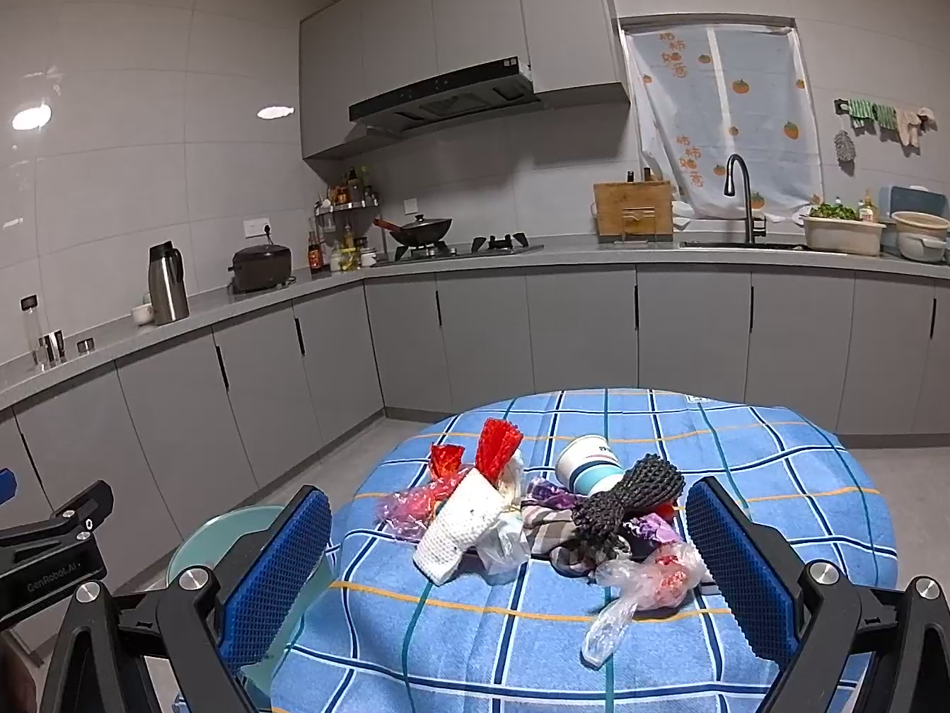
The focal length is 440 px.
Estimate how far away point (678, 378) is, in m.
1.558
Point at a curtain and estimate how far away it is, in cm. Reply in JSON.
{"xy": [729, 110], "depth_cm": 166.5}
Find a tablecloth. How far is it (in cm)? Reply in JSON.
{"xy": [574, 666], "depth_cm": 25.4}
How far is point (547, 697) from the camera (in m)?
0.233
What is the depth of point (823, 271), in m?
1.218
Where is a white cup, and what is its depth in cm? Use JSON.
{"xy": [591, 464], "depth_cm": 45.0}
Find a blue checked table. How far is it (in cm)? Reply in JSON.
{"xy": [510, 663], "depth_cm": 26.5}
